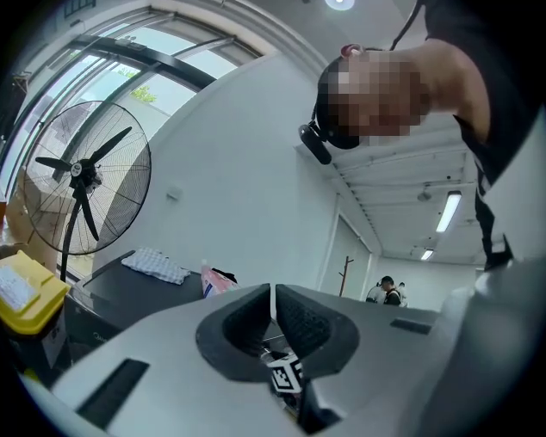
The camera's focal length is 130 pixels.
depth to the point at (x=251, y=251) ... 1.3 m
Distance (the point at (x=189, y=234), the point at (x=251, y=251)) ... 0.6 m
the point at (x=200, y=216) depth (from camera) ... 1.0 m
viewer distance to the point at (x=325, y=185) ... 2.1 m
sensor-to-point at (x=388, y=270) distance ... 4.3 m
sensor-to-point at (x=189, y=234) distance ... 0.9 m
